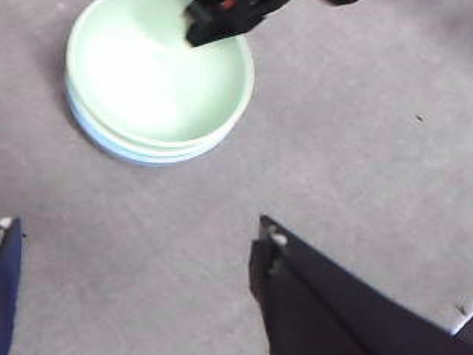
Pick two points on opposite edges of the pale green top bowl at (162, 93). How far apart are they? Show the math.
Real size ≈ 15.3 cm
Opposite edges: (90, 6), (227, 131)
Size in the image = √((227 - 90)² + (131 - 6)²) = 185 px
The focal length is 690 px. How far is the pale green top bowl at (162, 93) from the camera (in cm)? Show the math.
Distance from the camera = focal length × real size / size in the image = 690 × 15.3 / 185 = 57.1 cm
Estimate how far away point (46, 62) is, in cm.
59.9
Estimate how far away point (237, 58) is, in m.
0.541
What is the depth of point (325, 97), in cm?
60.3
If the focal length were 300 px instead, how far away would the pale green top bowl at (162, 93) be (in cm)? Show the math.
Distance from the camera = focal length × real size / size in the image = 300 × 15.3 / 185 = 24.8 cm
